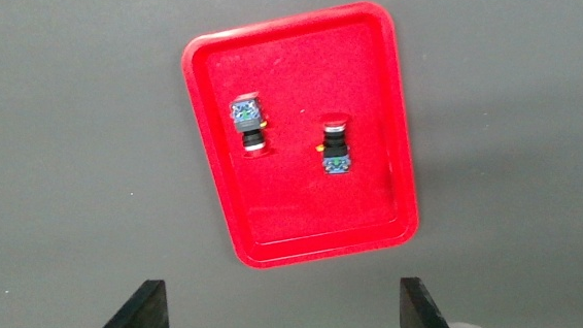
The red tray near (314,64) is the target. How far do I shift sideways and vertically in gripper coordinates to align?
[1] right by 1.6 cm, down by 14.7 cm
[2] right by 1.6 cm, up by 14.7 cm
2

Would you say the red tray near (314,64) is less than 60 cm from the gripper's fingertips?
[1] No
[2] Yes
2

